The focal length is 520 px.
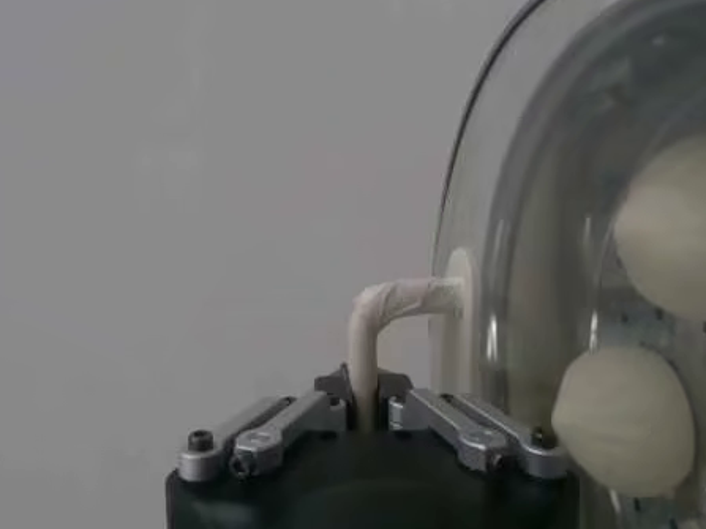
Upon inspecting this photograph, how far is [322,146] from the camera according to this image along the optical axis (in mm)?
457

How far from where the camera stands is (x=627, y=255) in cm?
24.7

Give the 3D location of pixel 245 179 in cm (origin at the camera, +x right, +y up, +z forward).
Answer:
(-9.4, 7.4, 44.9)

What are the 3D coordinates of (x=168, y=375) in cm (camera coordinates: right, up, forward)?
(-15.9, -9.5, 44.0)

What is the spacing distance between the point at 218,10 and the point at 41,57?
0.16 metres

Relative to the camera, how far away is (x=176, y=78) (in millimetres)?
443

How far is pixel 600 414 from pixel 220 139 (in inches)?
13.89

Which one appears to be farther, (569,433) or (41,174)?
(41,174)

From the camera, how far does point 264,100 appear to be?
0.45m

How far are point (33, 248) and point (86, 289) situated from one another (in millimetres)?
56

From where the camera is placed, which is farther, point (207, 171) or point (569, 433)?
point (207, 171)

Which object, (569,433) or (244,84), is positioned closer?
(569,433)

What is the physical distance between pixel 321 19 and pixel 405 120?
117 mm

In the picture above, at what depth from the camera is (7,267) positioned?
1.395 feet

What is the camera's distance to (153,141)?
44.0 centimetres

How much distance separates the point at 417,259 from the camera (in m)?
0.46

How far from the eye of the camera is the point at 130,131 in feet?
1.44

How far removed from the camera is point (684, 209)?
19.8 cm

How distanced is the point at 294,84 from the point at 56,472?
1.284 ft

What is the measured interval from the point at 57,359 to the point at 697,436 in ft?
1.47

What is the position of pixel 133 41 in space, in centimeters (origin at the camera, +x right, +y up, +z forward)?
(-19.1, 19.3, 43.9)
